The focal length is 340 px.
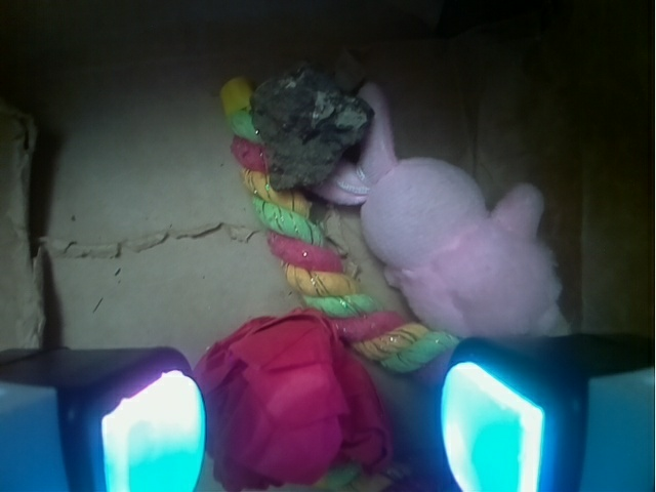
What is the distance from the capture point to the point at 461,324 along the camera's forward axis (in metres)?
0.097

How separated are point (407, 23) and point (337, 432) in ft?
0.426

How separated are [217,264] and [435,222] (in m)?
0.074

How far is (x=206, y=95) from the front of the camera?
118 millimetres

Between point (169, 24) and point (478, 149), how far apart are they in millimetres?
117

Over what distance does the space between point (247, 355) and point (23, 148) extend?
3.89 inches

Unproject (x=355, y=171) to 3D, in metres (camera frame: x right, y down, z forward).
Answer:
(0.014, -0.025, 0.107)

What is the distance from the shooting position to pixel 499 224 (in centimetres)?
9.2

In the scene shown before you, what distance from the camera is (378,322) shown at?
0.350ft

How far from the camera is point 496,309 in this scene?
91 mm

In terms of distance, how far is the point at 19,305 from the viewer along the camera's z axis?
10.6 cm

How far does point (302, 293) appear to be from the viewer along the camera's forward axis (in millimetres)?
107

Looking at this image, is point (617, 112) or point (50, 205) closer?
point (617, 112)

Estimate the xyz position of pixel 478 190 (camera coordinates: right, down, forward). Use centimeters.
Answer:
(4.7, -1.7, 9.3)

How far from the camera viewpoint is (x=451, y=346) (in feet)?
0.331

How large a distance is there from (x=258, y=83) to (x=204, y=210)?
0.049m

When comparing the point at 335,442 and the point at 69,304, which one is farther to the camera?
the point at 69,304

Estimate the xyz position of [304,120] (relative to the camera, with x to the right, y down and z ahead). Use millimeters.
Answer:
(-2, -34, 88)

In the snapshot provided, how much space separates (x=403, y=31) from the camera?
0.115 m

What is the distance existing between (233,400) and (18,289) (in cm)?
8.6
